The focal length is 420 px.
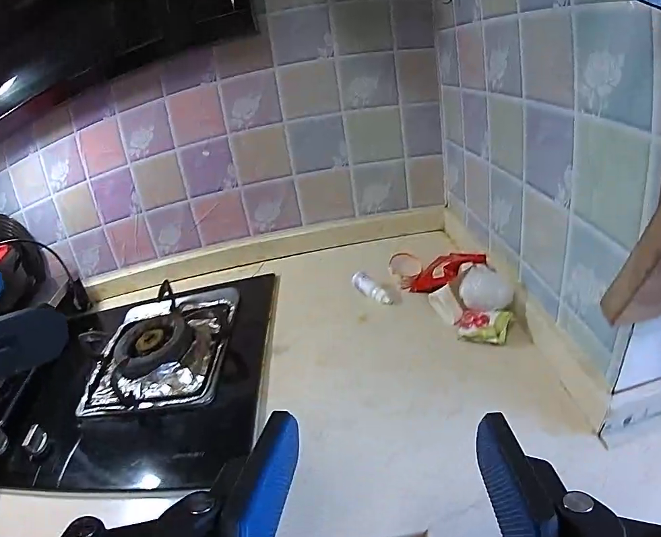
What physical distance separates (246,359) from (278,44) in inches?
21.14

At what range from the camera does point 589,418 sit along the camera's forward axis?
348mm

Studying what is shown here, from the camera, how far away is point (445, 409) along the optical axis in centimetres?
41.0

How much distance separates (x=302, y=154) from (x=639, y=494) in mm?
732

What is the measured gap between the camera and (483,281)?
1.643 ft

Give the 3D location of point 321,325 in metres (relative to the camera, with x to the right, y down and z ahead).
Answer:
(-0.013, 0.079, 0.580)

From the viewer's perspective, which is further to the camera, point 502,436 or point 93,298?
point 93,298

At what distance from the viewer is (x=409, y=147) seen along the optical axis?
76.3cm

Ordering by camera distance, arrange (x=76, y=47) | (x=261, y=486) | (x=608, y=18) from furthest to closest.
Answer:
1. (x=76, y=47)
2. (x=608, y=18)
3. (x=261, y=486)

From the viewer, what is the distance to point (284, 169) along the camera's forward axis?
0.773 meters

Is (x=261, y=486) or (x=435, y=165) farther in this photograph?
(x=435, y=165)

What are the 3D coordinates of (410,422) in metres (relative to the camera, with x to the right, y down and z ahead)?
(0.081, 0.159, 0.405)

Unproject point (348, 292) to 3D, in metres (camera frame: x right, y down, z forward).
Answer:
(0.027, 0.036, 0.639)

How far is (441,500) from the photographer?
1.051 ft

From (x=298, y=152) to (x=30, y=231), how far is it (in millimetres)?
653

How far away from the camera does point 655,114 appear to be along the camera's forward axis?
0.210m

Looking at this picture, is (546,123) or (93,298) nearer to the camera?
(546,123)

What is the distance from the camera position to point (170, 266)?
0.806 meters

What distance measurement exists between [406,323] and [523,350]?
0.528 feet

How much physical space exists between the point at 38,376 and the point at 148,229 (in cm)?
36.8

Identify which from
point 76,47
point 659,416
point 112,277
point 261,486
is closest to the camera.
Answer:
point 261,486

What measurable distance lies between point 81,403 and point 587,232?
2.212 ft

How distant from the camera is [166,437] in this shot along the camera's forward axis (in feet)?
1.433
